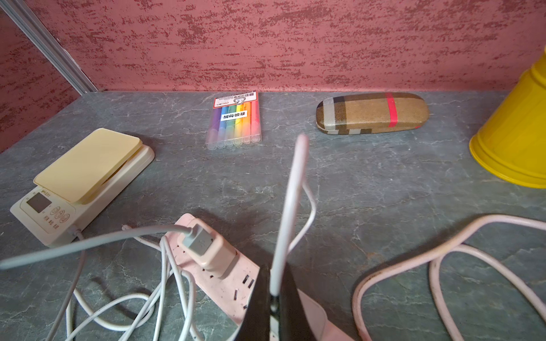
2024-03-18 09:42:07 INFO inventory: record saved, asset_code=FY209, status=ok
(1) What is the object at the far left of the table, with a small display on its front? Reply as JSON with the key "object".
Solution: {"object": "digital scale"}
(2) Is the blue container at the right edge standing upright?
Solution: The container is yellow, not blue.
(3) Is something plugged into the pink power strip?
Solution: Yes, a plug is.
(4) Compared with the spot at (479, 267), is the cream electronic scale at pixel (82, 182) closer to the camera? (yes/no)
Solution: No.
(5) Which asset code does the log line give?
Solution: FY209
